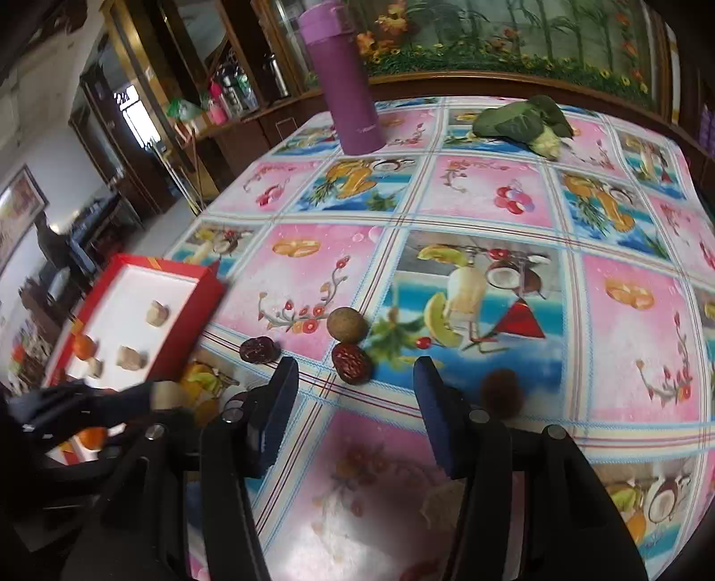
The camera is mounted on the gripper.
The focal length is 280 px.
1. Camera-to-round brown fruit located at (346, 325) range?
about 16.1 cm
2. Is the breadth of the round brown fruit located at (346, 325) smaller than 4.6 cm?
yep
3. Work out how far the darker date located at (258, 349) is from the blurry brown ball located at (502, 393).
about 15.0 cm
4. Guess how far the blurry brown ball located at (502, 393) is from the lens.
about 12.6 cm
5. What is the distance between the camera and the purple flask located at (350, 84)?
about 26.9 cm
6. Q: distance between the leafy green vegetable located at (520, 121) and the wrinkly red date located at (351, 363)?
about 34.1 cm
